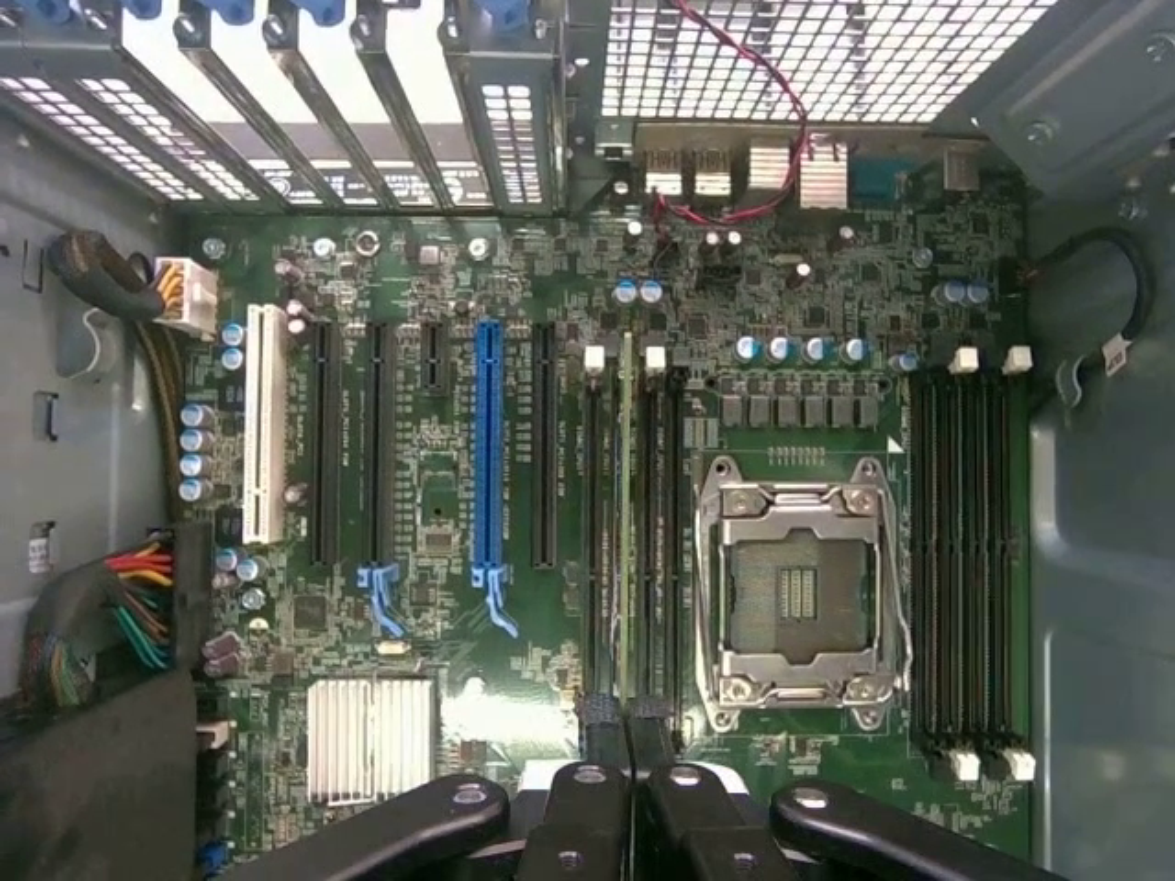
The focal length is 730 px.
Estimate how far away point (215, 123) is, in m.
0.207
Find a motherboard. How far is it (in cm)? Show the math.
Pixel: (524, 468)
Edge pixels: (208, 518), (1025, 514)
Size in the image = sqrt((1025 - 208)^2 + (518 - 514)^2) = 817 px
Actual size: about 31.3 cm
Depth = focal length * actual size / size in the image = 730 * 31.3 / 817 = 28.0 cm
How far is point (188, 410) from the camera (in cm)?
26.5
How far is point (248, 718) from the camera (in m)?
0.271
